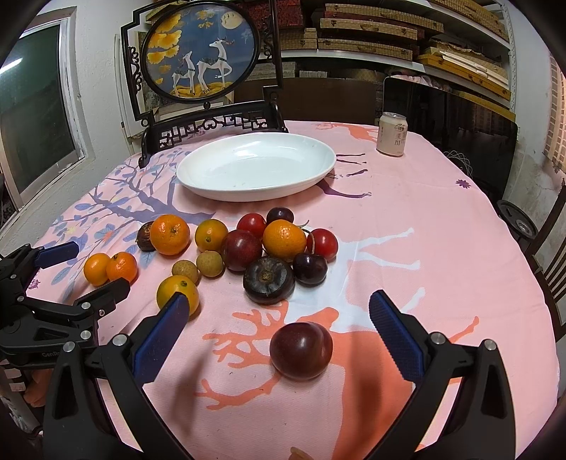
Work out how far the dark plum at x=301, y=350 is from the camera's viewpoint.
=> Around 11.1 centimetres.
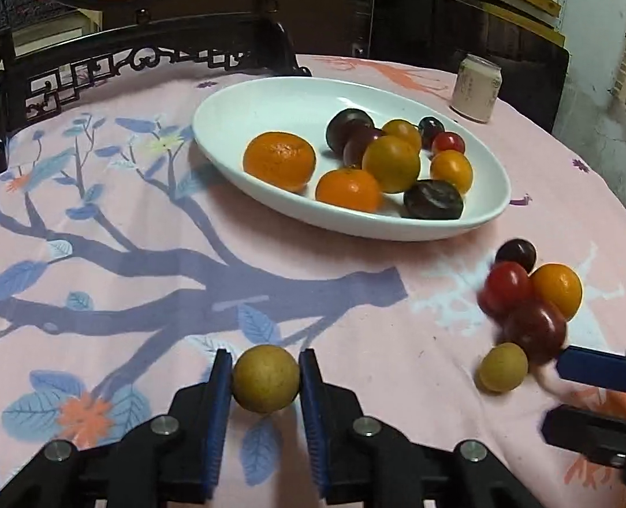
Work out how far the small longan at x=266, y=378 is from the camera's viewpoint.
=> Around 10.5 centimetres.
